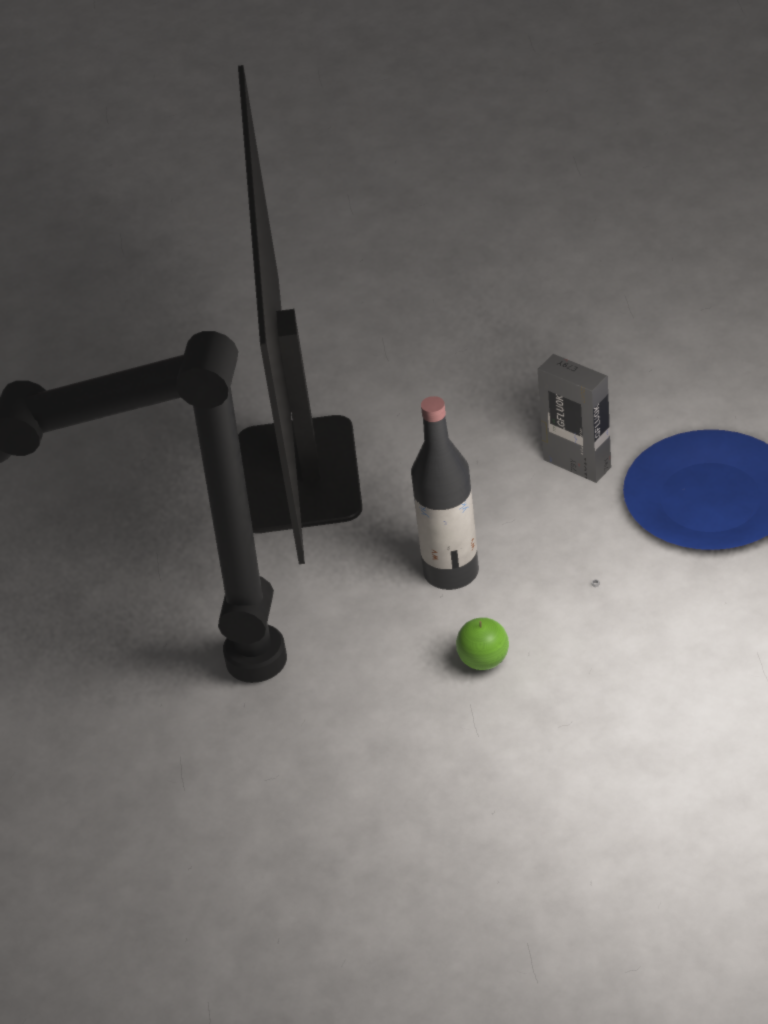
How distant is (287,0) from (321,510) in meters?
1.364

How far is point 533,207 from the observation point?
3.665 meters

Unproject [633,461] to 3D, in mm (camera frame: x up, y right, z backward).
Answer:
(70, 348, -3189)

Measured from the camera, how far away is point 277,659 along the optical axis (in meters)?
2.977

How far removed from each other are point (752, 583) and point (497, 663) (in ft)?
1.204

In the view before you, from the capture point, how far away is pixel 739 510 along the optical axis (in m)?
3.124

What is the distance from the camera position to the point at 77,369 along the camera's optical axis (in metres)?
3.486

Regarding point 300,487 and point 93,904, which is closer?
point 93,904

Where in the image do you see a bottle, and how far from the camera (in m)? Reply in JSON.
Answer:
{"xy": [443, 504], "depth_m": 2.965}

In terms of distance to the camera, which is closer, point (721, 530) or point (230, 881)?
point (230, 881)

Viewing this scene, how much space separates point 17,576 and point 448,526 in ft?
2.051

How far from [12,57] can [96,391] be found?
1.646m

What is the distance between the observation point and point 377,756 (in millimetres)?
2880

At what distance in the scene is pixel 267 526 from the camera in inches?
125.35

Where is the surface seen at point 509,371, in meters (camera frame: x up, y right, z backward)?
(0.208, 0.186, -3.384)

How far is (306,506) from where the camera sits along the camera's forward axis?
320.5 centimetres

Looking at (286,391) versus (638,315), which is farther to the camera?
(638,315)

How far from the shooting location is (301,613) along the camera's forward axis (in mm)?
3072

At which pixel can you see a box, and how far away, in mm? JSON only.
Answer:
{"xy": [574, 417], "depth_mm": 3135}
